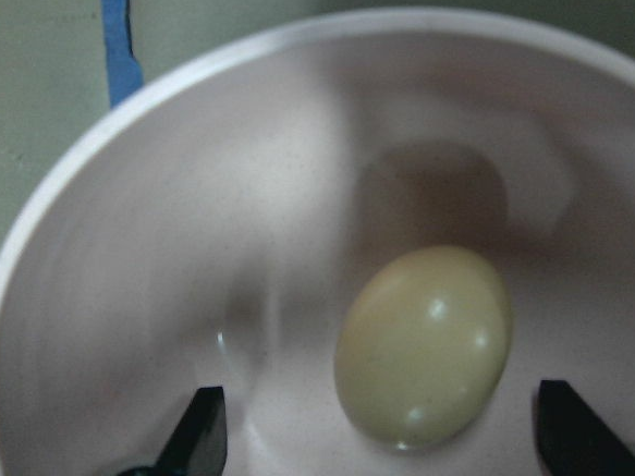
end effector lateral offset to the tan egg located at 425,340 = Right: 0.010 metres
